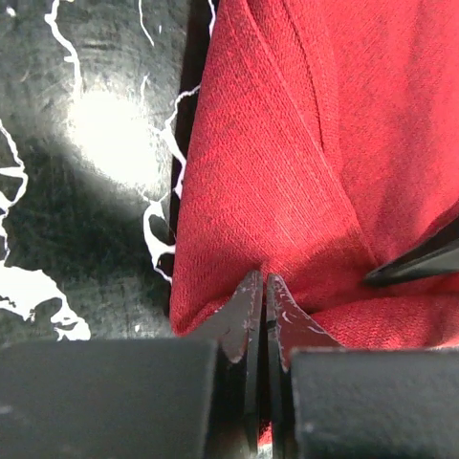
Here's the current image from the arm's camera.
forward gap from the fingertips along the gripper's pointing direction to the cloth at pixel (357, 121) (cm): 6.2
the cloth sideways correction (cm; count right as positive): +3.9
